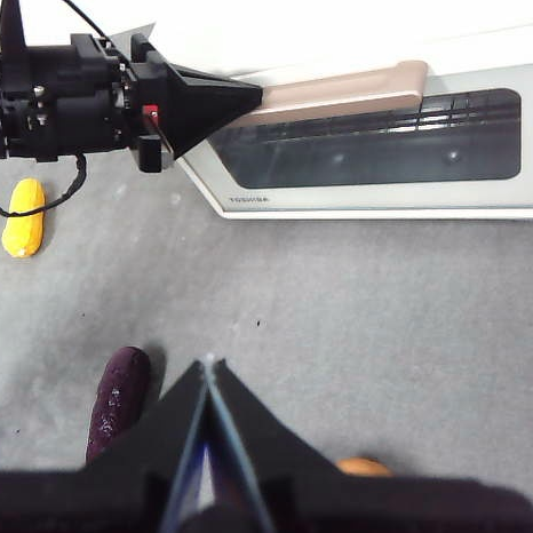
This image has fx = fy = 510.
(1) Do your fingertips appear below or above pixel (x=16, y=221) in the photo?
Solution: below
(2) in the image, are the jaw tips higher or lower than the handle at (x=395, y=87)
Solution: lower
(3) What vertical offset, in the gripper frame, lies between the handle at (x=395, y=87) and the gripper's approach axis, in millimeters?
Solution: up by 64
